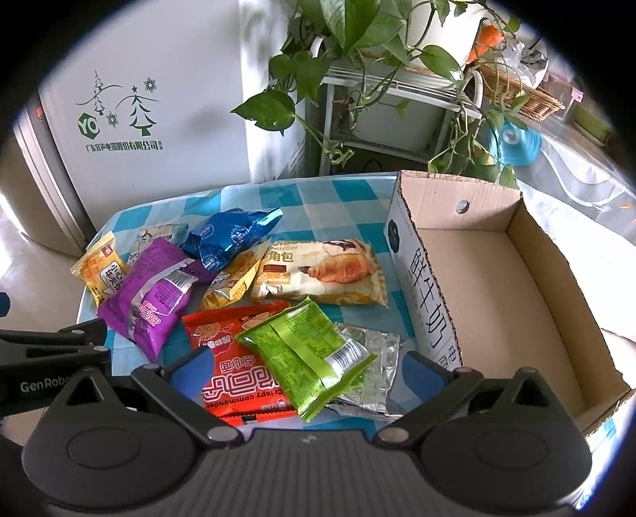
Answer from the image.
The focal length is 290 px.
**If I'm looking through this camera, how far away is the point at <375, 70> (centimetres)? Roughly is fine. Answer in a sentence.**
In camera coordinates, the point at <375, 70> has a depth of 30 cm.

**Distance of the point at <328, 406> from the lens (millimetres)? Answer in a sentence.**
The point at <328, 406> has a depth from the camera of 185 mm.

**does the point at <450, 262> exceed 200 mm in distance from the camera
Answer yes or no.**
yes

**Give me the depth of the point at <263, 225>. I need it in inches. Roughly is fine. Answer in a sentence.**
From the viewpoint of this photo, the point at <263, 225> is 11 in away.

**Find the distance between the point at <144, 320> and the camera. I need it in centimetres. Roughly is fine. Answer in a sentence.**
The distance from the camera to the point at <144, 320> is 23 cm.

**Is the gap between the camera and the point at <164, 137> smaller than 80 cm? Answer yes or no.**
yes

